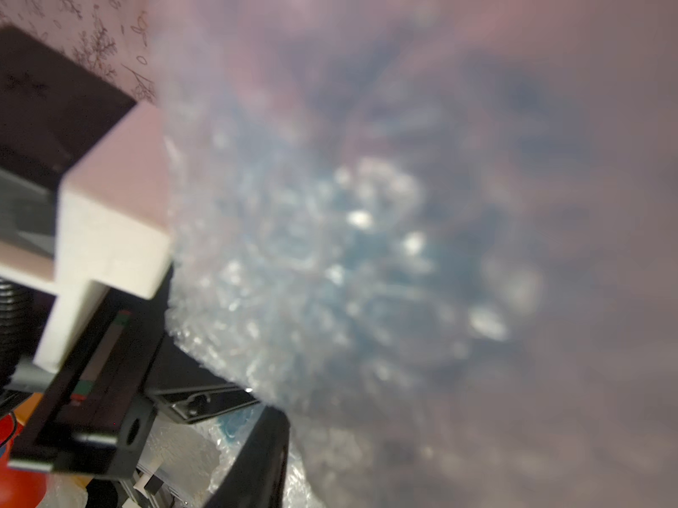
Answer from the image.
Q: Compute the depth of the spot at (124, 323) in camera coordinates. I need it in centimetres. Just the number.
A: 10.7
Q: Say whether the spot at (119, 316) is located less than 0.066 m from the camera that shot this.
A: No.
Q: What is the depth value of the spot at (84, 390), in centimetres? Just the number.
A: 9.3
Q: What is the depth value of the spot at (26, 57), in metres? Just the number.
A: 0.055
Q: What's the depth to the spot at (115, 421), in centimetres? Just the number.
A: 9.0
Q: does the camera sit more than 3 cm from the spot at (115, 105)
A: Yes.
